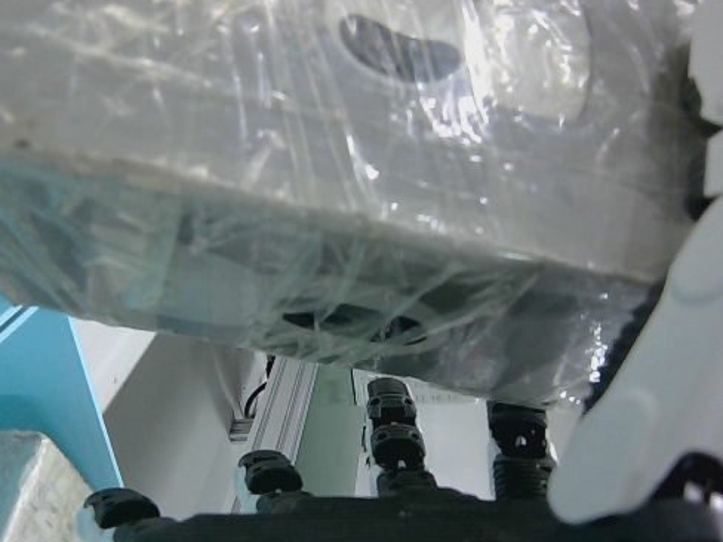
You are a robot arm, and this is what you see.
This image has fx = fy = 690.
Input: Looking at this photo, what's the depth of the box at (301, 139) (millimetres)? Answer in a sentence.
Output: It's about 111mm away.
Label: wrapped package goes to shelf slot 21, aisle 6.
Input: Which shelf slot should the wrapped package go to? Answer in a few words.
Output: Shelf slot 21
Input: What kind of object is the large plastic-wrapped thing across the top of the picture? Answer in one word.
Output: Box
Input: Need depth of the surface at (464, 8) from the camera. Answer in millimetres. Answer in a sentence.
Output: It's 130mm away.
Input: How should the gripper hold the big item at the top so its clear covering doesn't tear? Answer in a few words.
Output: Grip it gently, without dragging.
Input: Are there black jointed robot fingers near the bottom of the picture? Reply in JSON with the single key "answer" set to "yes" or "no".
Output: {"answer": "yes"}
